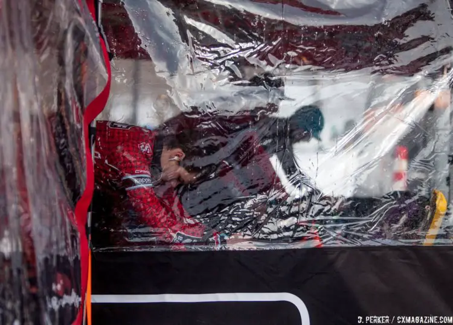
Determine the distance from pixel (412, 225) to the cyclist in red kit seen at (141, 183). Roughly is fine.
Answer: roughly 1.3 meters
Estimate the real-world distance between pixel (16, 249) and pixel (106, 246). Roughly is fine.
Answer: Around 0.7 meters, point to point.
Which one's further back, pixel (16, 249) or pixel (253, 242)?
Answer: pixel (253, 242)
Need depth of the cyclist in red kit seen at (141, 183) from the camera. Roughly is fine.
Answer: Close to 2.9 meters.
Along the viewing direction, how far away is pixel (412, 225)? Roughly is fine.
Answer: Looks like 3.0 meters.
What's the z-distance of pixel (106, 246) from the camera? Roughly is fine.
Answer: The depth is 2.9 meters.
